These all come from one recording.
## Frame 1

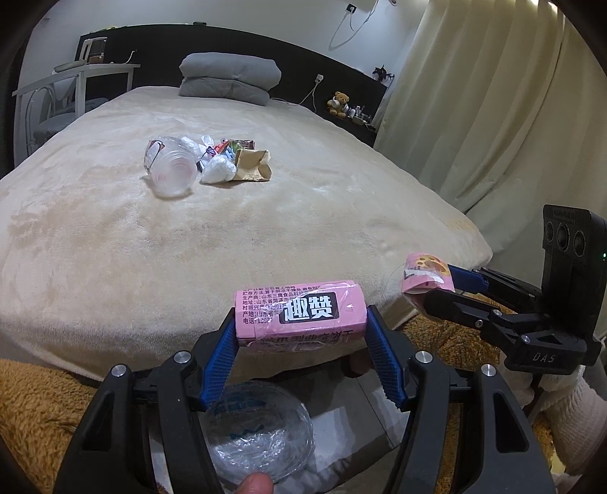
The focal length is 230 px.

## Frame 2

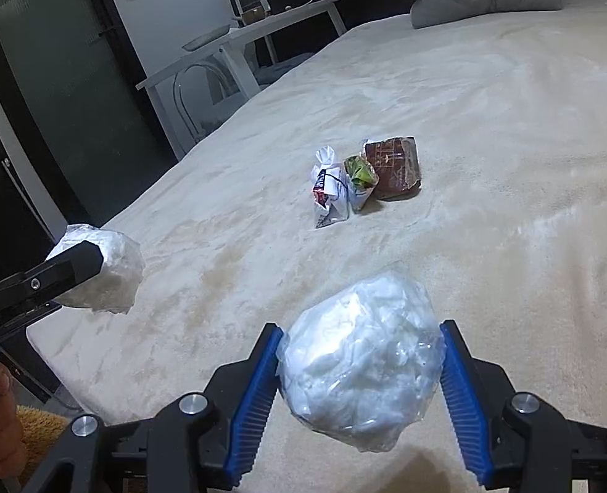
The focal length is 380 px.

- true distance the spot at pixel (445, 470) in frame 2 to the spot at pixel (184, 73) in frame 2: 1845 mm.
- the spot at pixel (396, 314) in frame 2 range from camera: 100 mm.
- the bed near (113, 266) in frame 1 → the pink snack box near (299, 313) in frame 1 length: 208 mm.
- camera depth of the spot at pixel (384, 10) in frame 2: 1673 mm.
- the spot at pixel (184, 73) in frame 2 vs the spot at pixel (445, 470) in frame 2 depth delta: 1443 mm.
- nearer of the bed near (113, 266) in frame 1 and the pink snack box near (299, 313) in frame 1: The pink snack box.
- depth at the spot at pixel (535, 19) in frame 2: 841 mm.
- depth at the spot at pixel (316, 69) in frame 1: 1652 mm.
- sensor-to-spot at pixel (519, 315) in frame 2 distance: 206 mm.
